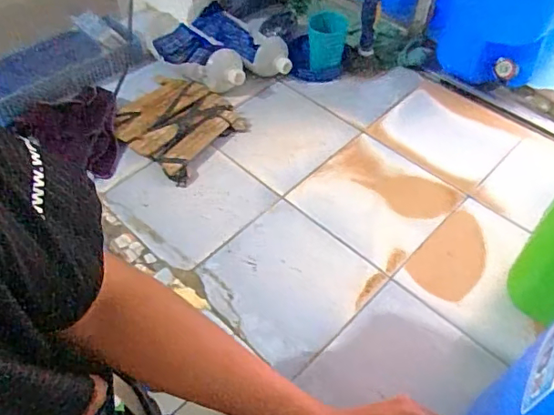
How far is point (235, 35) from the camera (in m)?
0.981
